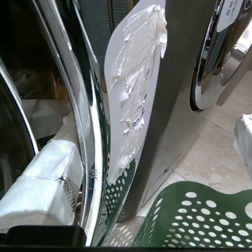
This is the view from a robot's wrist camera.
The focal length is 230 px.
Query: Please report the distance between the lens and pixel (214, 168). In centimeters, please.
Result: 84.1
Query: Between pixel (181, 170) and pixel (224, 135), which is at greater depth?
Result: pixel (224, 135)
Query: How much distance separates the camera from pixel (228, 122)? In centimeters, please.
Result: 105.3
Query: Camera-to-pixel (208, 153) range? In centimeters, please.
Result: 89.3
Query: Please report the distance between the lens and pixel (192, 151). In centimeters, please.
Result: 89.1
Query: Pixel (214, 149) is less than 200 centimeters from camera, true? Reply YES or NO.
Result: YES
